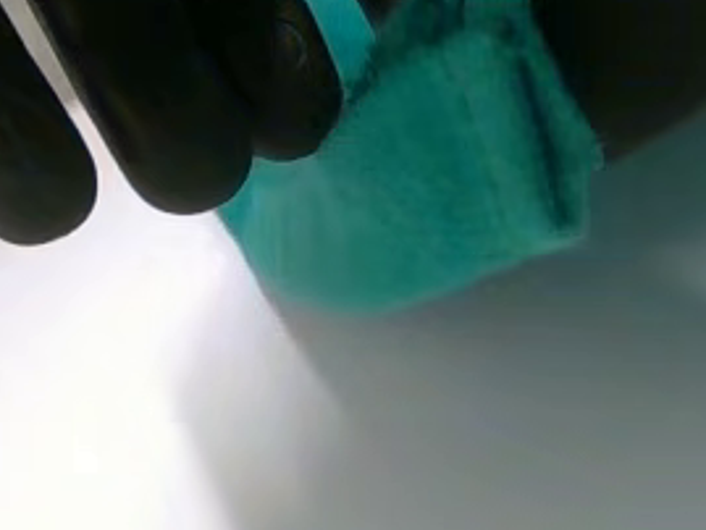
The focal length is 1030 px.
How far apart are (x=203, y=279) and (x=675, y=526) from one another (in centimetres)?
17.6

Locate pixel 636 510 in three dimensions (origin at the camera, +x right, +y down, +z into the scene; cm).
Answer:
(4.0, 3.5, 15.0)

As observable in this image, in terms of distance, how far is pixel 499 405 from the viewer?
0.598 ft

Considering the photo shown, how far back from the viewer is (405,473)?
0.185 meters

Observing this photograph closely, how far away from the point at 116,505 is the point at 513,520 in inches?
4.34

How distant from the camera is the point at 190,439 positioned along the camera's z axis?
23.8 centimetres

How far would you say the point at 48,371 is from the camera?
12.55 inches

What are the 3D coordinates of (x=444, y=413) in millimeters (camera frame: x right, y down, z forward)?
(16, 27, 190)

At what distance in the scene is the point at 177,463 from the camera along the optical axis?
23.4 centimetres

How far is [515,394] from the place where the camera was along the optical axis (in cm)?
18.1

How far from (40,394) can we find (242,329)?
0.286 ft

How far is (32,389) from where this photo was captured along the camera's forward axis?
1.037 ft

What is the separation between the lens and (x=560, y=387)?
0.176m

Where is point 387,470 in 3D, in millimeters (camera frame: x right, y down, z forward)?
(6, 37, 189)

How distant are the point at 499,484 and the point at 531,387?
0.019m

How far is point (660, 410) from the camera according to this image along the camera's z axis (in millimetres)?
160
